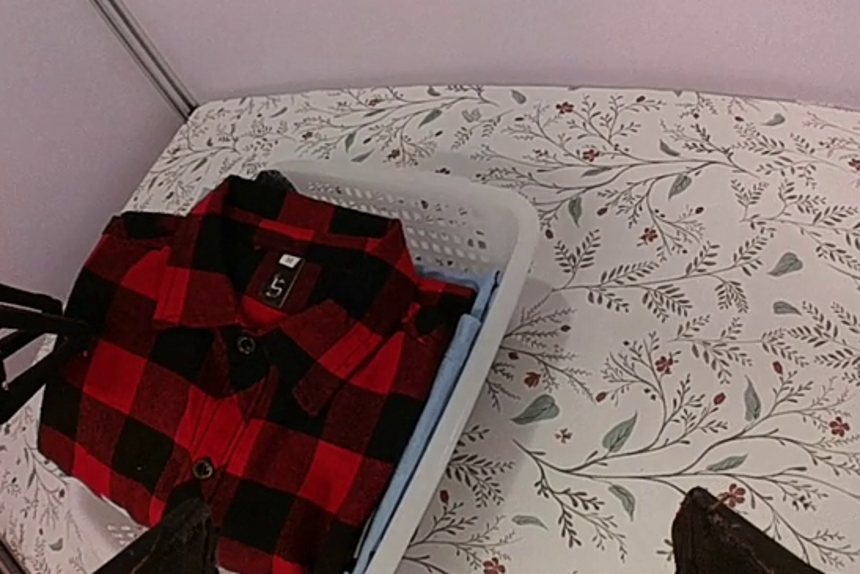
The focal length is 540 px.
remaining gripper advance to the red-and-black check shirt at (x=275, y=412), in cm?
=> Approx. 16.9 cm
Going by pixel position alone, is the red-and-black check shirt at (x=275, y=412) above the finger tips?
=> Yes
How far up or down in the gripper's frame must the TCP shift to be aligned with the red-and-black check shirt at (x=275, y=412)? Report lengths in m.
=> 0.123 m down
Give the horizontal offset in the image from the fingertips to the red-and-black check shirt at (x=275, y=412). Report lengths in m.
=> 0.096 m left
